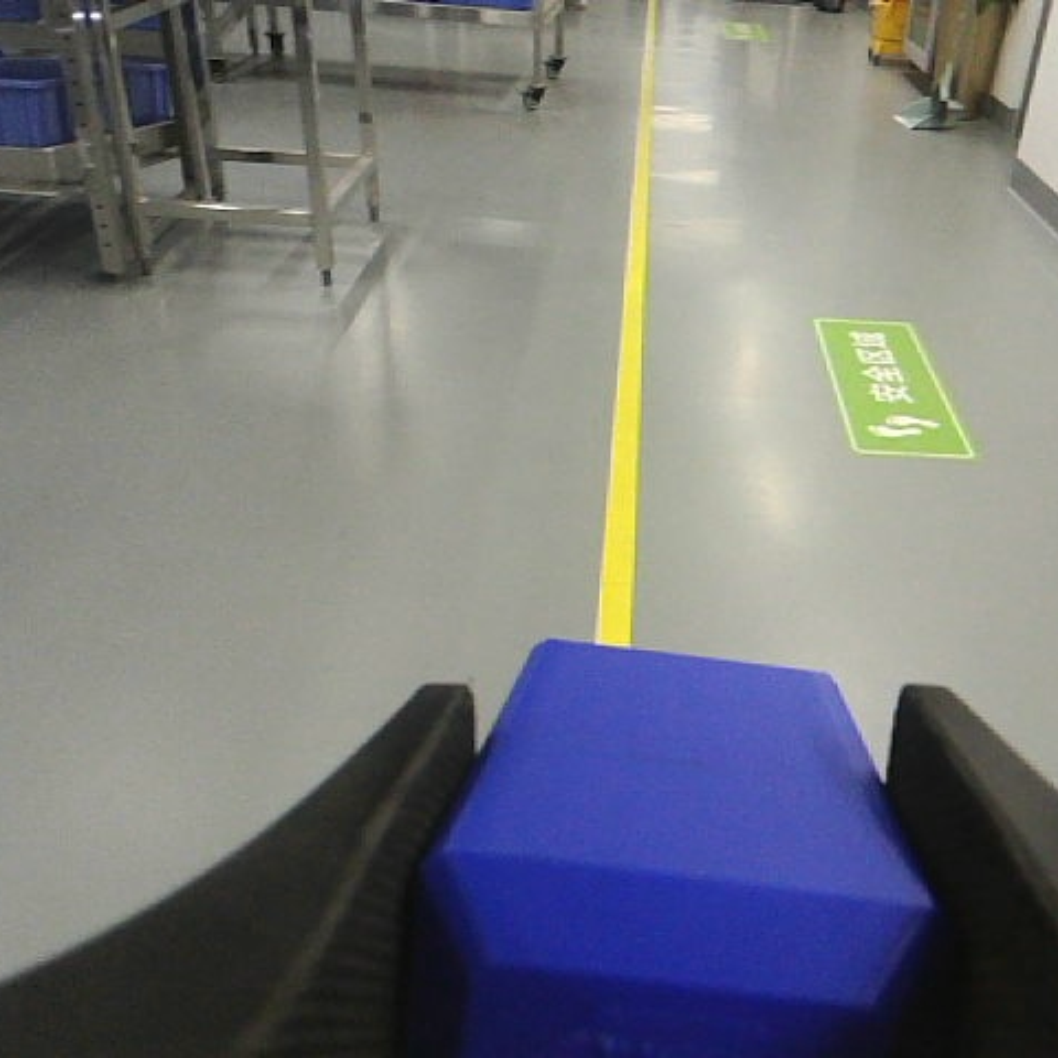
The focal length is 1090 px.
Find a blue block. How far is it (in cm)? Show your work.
Location: (668, 876)
Edges: (433, 849), (904, 849)
Size in pixels = 904 - 433 = 471 px
Physical size ~ 4.6 cm
Depth = focal length * physical size / size in pixels = 1090 * 4.6 / 471 = 10.6 cm
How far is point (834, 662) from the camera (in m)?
1.704
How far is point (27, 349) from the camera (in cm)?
244.7
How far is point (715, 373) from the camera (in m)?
2.598
